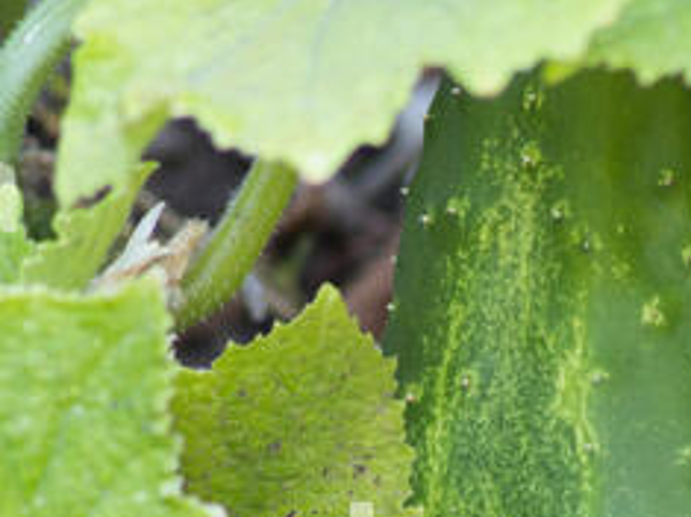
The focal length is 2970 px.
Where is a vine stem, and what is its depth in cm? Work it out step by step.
Location: (236, 242)
Endpoints: (180, 330), (283, 163)
Span in the image = √((283 − 180)² + (330 − 163)²) = 196 px
Real span ≈ 3.1 cm
Distance from the camera = focal length × real span ÷ span in the image = 2970 × 3.1 ÷ 196 = 47.0 cm
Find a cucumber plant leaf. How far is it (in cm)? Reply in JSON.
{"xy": [295, 436], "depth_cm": 44.1}
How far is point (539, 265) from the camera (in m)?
0.44
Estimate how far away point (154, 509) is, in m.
0.40
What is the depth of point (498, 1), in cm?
37.9
